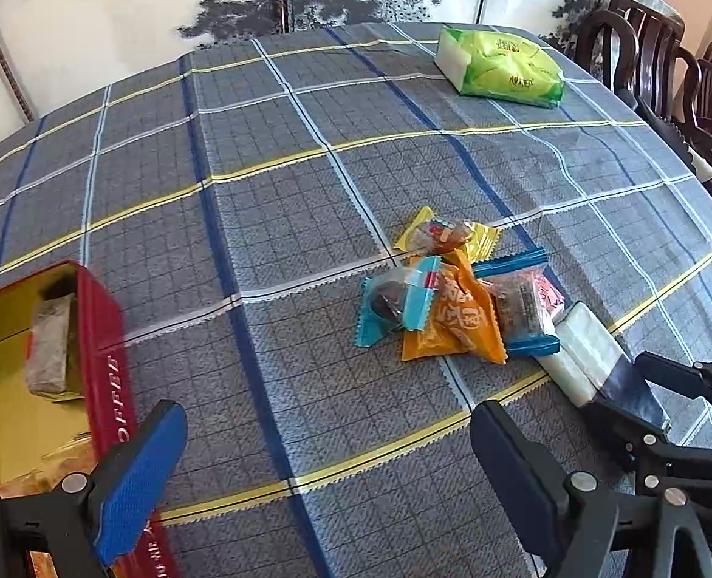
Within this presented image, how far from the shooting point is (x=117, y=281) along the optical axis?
21.3 centimetres

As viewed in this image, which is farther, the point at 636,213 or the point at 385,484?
the point at 636,213

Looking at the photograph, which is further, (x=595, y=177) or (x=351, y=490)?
(x=595, y=177)

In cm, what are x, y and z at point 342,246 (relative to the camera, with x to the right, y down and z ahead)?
(-0.8, -2.7, 23.7)

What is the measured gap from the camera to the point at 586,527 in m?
0.053

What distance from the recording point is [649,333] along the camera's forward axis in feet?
0.725

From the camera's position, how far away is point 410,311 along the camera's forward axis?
0.584ft

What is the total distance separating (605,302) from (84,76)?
76.6cm

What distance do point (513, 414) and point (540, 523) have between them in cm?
13.5

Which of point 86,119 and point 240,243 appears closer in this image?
point 240,243

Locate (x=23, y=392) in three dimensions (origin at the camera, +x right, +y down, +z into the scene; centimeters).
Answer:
(-21.7, 6.7, 16.7)

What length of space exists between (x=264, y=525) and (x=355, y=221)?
0.631ft

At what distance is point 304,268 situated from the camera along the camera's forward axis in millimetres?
227

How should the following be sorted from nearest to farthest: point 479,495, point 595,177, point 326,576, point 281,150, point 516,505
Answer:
point 516,505 → point 326,576 → point 479,495 → point 281,150 → point 595,177

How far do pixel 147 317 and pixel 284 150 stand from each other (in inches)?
6.61

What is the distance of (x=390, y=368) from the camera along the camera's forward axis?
0.199 m

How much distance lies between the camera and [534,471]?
73 millimetres

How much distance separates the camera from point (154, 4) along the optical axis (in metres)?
0.395

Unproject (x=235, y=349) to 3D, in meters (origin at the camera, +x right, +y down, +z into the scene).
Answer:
(-0.066, 0.033, 0.196)

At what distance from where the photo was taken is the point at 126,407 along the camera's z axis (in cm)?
16.4

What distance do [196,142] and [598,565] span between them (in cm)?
35.1

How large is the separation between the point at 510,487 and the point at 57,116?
0.560 meters

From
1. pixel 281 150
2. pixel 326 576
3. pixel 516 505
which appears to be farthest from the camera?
pixel 281 150
